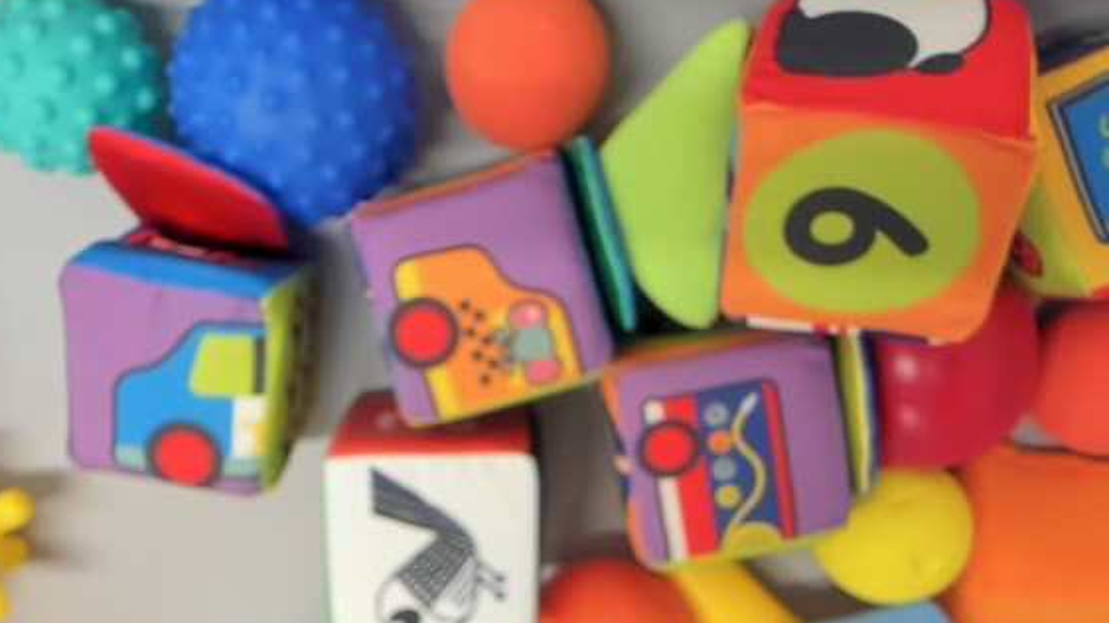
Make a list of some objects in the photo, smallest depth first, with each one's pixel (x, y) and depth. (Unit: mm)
- red ball: [950, 405], 359 mm
- yellow ball: [910, 539], 385 mm

